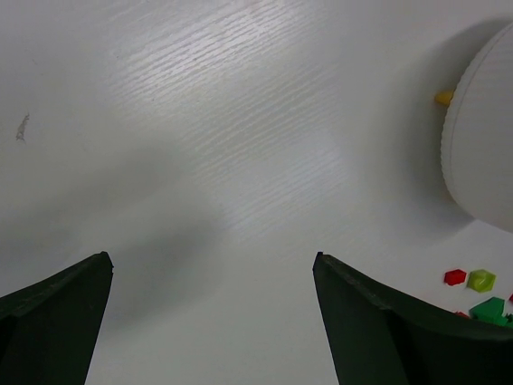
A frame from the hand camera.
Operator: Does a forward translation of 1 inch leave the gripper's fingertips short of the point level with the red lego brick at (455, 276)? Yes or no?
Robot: Yes
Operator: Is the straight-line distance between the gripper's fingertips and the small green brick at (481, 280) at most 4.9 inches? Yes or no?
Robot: No
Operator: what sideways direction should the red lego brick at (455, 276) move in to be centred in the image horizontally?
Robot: left
